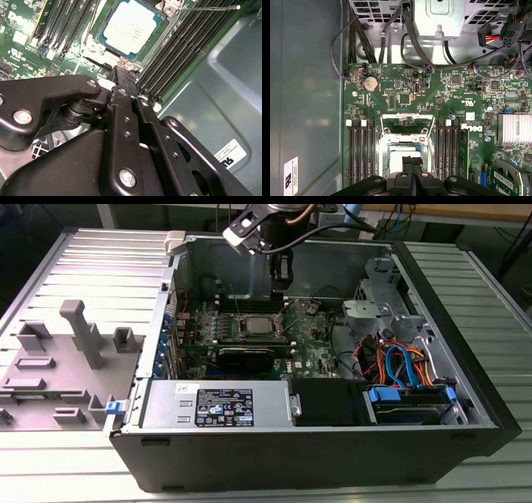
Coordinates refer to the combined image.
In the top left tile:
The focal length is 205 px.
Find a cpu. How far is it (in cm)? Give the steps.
Pixel: (131, 22)
Opposite edges: (115, 48), (143, 6)
Apparent size = sqrt((143 - 115)^2 + (48 - 6)^2) = 50 px
True size ≈ 4.9 cm
Depth = focal length * true size / apparent size = 205 * 4.9 / 50 = 20.1 cm
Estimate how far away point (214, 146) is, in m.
0.166
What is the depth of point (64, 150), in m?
0.069
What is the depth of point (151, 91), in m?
0.244
